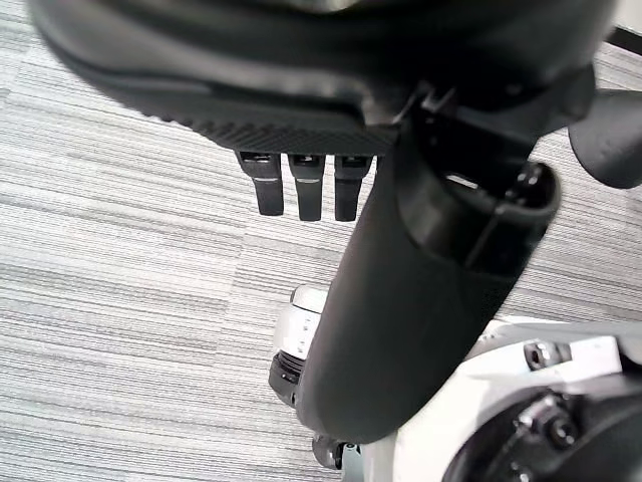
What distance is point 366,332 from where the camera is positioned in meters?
0.07

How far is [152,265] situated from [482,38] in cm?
61.2

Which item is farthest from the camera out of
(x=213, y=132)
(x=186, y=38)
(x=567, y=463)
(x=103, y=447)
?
(x=103, y=447)

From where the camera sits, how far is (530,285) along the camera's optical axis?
0.61 meters

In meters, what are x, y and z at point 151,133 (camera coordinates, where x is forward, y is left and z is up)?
(0.577, 0.345, 0.225)

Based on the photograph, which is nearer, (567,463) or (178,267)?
(567,463)

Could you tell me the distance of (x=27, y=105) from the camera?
0.56 metres

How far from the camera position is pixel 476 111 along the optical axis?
5.0 centimetres

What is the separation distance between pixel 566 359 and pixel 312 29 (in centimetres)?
11.9

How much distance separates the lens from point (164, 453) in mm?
504

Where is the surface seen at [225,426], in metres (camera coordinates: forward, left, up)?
(0.519, 0.186, -0.297)

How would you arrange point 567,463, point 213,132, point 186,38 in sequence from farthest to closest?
point 567,463
point 213,132
point 186,38

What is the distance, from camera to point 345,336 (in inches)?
2.97

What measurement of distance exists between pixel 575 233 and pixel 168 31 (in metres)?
0.79

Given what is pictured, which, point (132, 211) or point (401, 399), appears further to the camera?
point (132, 211)

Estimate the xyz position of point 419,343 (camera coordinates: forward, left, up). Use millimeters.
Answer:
(67, -19, -20)

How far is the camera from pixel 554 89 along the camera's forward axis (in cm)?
4.7

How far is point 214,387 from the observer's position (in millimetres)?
526

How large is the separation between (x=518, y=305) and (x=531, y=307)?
28 millimetres

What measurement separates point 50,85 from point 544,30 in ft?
2.72

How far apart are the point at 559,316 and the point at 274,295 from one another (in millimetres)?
562

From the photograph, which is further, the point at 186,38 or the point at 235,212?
the point at 235,212

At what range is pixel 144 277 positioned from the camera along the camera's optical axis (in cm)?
54.1
